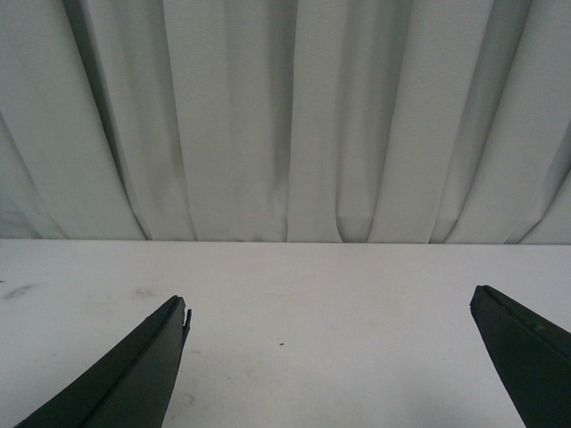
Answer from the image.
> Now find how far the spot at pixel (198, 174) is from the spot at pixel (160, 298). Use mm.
That's roughly 176 mm.
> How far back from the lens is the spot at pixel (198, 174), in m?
0.488 m from the camera.
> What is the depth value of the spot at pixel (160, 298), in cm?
Around 48.0 cm.
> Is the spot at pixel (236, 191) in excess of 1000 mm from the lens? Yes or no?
No
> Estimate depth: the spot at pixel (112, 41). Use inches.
15.5 in.
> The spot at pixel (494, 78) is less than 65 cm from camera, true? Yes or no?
Yes
